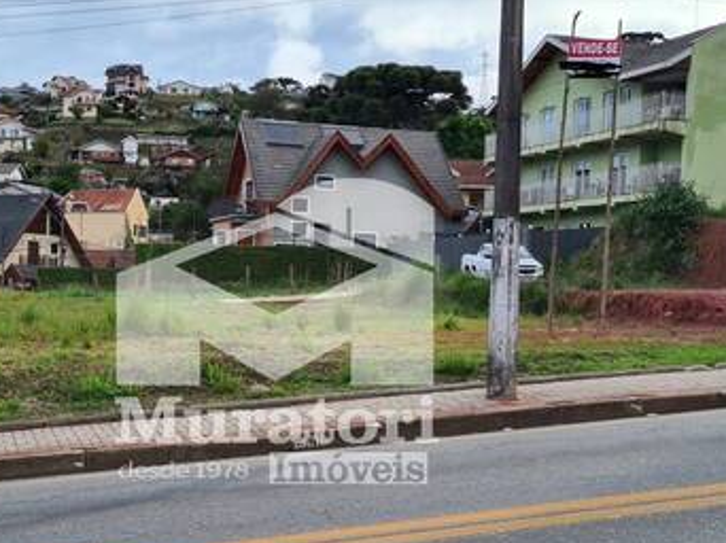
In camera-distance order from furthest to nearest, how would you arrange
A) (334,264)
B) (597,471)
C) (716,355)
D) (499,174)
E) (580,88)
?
(580,88) > (334,264) > (716,355) > (499,174) > (597,471)

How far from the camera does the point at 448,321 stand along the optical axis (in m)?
19.3

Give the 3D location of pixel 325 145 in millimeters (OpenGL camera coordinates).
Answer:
(-1846, 6060, -46409)

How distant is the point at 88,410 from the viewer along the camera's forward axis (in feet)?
32.6

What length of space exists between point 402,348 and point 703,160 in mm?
29959

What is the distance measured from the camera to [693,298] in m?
23.5

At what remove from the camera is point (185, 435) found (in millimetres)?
8764

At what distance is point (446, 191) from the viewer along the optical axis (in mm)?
49622

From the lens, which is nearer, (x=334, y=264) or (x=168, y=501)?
(x=168, y=501)

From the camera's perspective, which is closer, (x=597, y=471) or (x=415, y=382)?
(x=597, y=471)

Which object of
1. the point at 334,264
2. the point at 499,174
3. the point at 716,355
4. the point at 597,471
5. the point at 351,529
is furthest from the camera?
the point at 334,264

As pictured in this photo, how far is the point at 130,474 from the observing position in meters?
7.81

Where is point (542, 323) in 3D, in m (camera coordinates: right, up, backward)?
(3.99, -1.19, -21.80)

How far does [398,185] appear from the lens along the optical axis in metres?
49.1

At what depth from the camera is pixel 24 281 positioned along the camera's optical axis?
4703cm

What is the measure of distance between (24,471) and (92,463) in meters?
0.58

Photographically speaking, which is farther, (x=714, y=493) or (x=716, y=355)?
(x=716, y=355)

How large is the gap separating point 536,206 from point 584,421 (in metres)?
40.9

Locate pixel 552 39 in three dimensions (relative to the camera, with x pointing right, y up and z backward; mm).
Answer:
(8456, 10410, -44639)

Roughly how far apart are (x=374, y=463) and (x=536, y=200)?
43879 millimetres

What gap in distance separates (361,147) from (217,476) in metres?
41.3

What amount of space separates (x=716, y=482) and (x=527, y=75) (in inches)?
1757

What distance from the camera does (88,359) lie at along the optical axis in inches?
464
